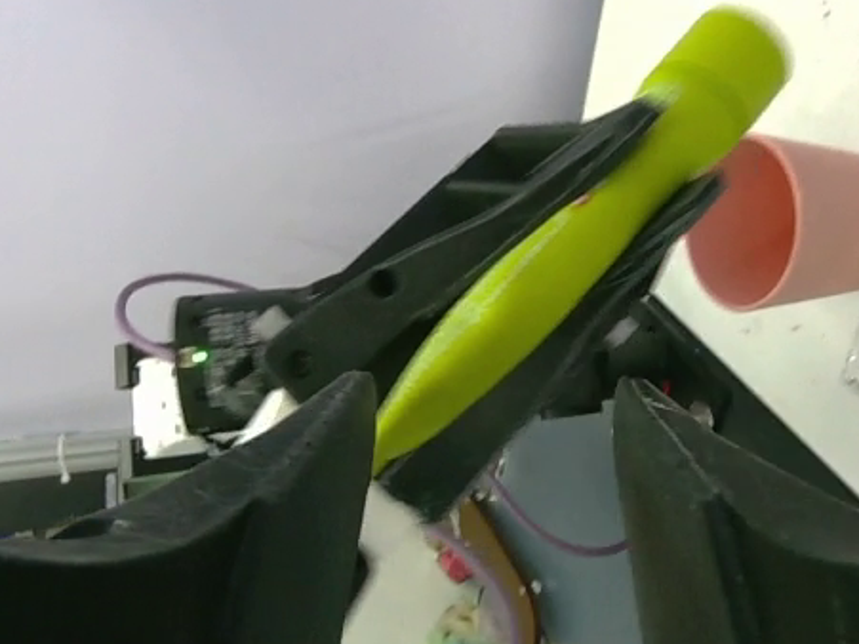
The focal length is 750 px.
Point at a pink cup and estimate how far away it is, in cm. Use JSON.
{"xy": [770, 223], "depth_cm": 41.8}
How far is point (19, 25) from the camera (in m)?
0.63
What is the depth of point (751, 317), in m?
0.56
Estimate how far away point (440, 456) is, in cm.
20.6
